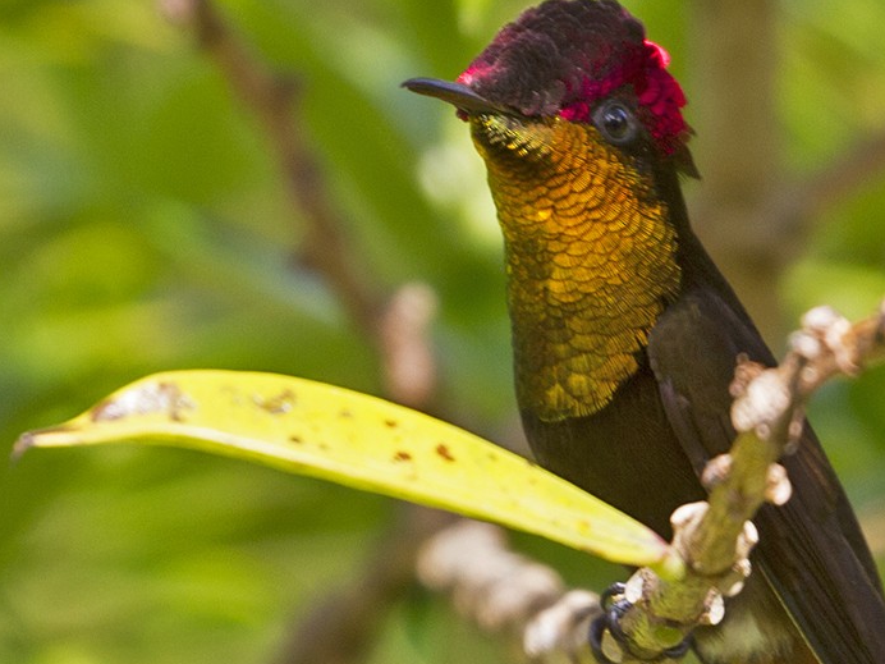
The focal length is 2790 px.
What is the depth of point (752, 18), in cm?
27.7
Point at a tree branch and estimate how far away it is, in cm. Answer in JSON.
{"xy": [779, 413], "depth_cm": 17.0}
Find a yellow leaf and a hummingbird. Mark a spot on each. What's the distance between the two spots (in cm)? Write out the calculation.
Yellow leaf: at (353, 450), depth: about 17.0 cm
Hummingbird: at (650, 450), depth: about 23.5 cm
Difference in the image plane: about 2.0 cm
Depth difference = 23.5 - 17.0 = 6.5 cm
Total distance = sqrt(difference in the image plane^2 + depth difference^2) = sqrt(2.0^2 + 6.5^2) = 6.8 cm
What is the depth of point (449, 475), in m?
0.169
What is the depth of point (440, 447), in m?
0.171
